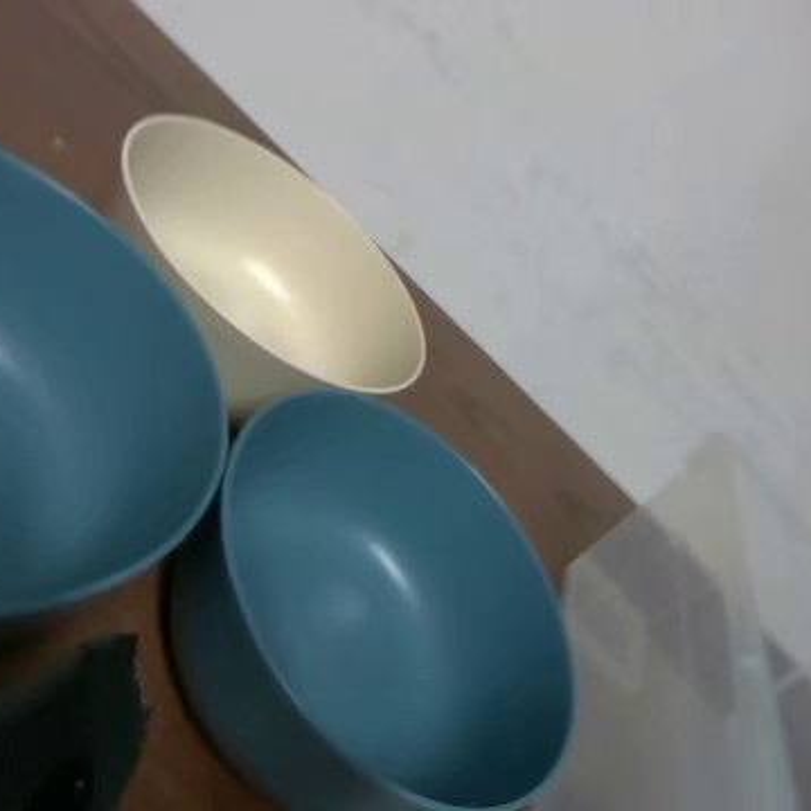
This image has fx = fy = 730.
Input: With 0.07 m more along my pointing direction, would I still be short of the blue bowl at pixel (368, 634)?
A: Yes B: No
Output: A
Input: What's the approach distance from the fingertips to the cream bowl at pixel (278, 271)?
A: 0.234 m B: 0.159 m C: 0.504 m D: 0.343 m
Output: D
Input: The gripper must shift which way to line up with the cream bowl at pixel (278, 271), left or right?
A: left B: right
Output: A
Input: Is the blue bowl at pixel (368, 634) on the gripper's right or left side?
A: right B: left
Output: B
